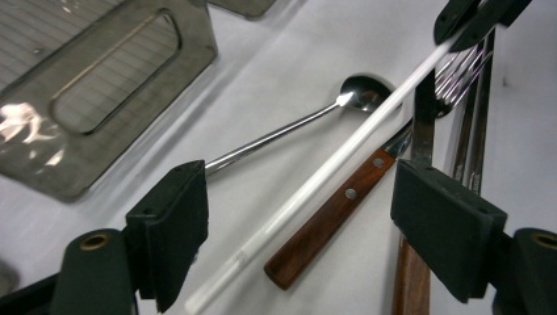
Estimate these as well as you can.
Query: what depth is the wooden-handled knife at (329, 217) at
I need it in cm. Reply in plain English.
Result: In camera coordinates, the wooden-handled knife at (329, 217) has a depth of 15.3 cm.
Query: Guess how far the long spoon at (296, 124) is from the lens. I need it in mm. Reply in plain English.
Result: Measured from the camera, the long spoon at (296, 124) is 186 mm away.
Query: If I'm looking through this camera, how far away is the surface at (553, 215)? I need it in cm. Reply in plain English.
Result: The depth of the surface at (553, 215) is 15.9 cm.
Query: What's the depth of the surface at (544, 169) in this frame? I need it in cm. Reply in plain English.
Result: Along the camera's viewing axis, the surface at (544, 169) is 17.3 cm out.
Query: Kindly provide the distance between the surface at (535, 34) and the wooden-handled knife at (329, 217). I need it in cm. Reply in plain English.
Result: Between the surface at (535, 34) and the wooden-handled knife at (329, 217), the distance is 23.4 cm.
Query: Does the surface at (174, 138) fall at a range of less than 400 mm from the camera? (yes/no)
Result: yes
